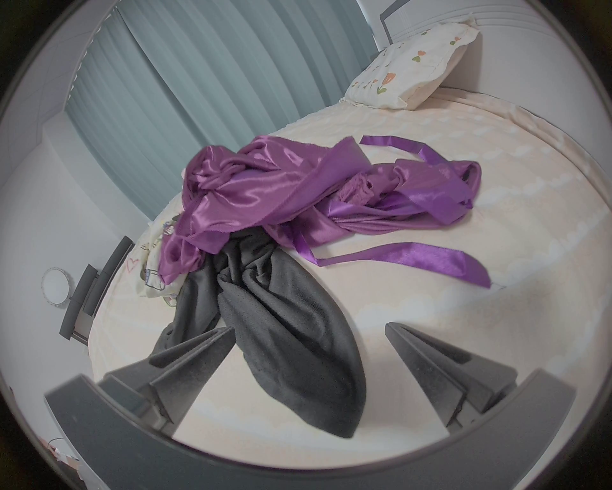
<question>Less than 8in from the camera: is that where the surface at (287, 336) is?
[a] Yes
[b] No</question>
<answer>a</answer>
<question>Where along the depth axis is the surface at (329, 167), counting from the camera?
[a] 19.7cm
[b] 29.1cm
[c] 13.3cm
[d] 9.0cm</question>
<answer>c</answer>
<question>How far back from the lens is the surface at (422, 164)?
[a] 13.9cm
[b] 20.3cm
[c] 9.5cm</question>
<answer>a</answer>
